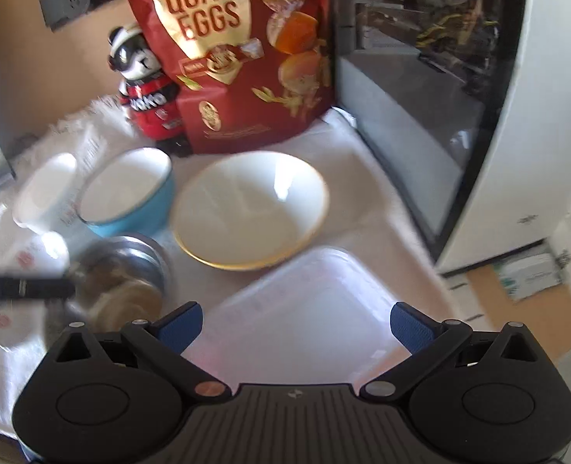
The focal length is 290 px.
What's the depth to the gold-rimmed bowl at 250,210?
33.7 cm
distance from camera to the spot at 201,129?
40.9 cm
Is the spot at 131,51 nearer to the camera than the spot at 116,339, or the other way round?
The spot at 116,339
From this vantage point, how far off is the spot at 126,200?
35.7 cm
Is the spot at 276,380 more than 30 cm from where the picture was taken? Answer yes or no.
No
